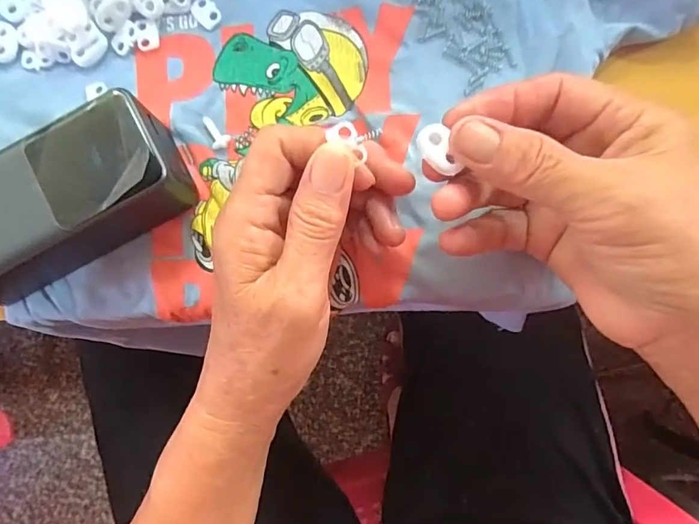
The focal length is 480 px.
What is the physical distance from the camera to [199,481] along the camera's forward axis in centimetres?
21.3

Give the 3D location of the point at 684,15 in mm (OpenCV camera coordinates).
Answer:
(162, -120, 250)

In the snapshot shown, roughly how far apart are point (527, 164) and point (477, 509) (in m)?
0.301

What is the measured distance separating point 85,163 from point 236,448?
149mm

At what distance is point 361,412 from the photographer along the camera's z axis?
0.777 meters

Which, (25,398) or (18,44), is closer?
(18,44)

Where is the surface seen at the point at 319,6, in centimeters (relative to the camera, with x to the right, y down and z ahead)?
(-1.8, -14.3, 27.0)

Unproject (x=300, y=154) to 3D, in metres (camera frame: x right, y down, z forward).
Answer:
(-0.021, -0.044, 0.196)

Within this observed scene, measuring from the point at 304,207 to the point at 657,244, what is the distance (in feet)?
0.412

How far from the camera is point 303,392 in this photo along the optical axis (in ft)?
2.565

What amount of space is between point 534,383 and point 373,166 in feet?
0.837

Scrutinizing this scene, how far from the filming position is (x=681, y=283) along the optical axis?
0.569 feet

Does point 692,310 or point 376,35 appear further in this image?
point 376,35

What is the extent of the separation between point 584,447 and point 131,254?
0.343 meters

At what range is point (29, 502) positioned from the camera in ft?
2.494

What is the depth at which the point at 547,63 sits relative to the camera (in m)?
0.263

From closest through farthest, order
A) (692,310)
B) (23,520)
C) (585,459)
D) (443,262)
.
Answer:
(692,310) < (443,262) < (585,459) < (23,520)

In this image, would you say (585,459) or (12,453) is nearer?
(585,459)

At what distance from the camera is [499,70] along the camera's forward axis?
0.267m

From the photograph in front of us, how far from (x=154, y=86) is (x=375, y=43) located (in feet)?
0.415

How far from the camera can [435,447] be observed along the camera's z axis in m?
0.406

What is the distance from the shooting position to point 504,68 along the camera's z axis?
26.7cm

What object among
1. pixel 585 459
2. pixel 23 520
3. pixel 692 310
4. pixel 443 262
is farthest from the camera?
pixel 23 520
